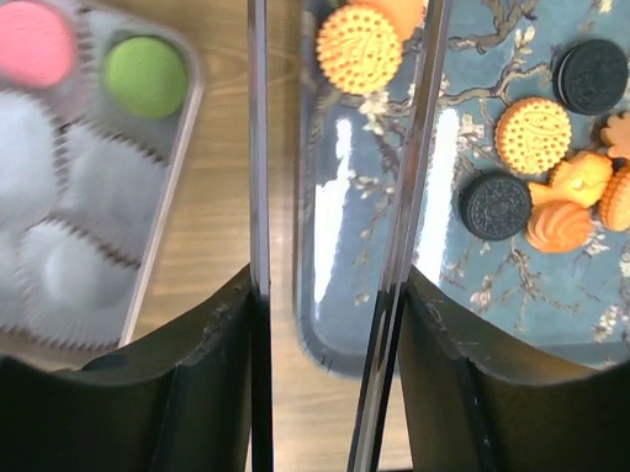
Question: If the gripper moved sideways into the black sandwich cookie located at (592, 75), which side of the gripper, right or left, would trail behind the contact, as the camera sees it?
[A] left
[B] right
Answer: [A]

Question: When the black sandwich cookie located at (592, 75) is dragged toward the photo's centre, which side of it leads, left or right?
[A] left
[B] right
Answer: [A]

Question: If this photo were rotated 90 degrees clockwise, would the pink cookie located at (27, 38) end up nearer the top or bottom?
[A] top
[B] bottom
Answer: [A]

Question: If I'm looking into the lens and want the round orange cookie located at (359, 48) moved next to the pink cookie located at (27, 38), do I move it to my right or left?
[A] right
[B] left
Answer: [A]

